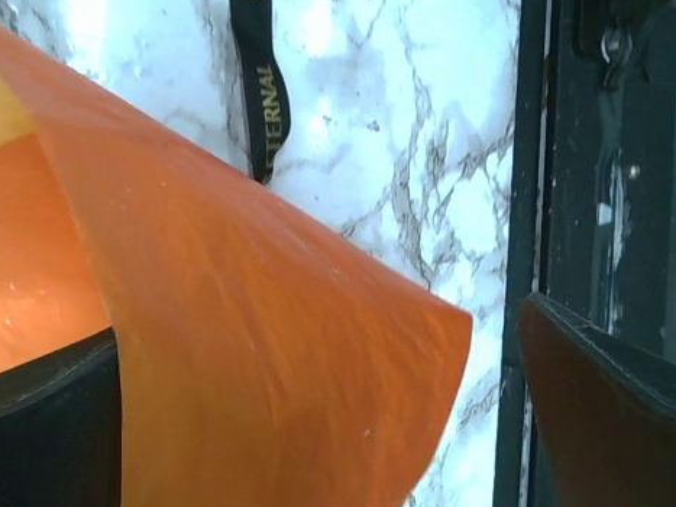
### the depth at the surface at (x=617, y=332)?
About 43.8 cm from the camera.

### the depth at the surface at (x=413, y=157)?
About 37.0 cm from the camera.

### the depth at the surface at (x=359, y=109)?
About 35.5 cm from the camera.

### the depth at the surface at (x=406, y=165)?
About 36.9 cm from the camera.

